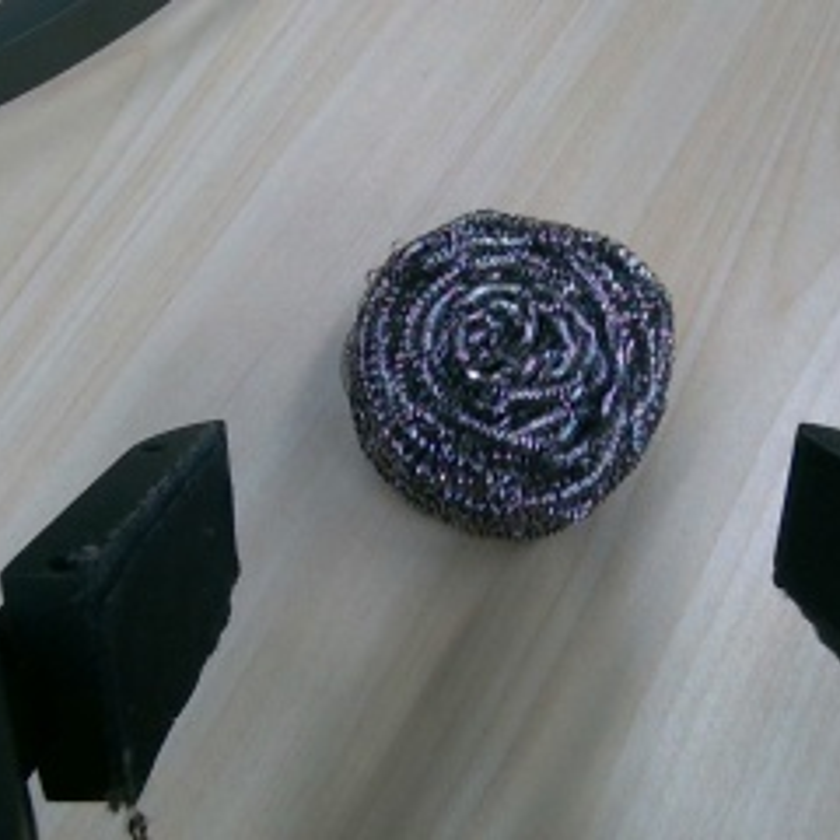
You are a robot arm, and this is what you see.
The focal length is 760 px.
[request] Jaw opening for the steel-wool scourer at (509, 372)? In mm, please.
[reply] About 54 millimeters.
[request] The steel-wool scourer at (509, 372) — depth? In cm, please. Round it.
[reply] Close to 12 centimeters.
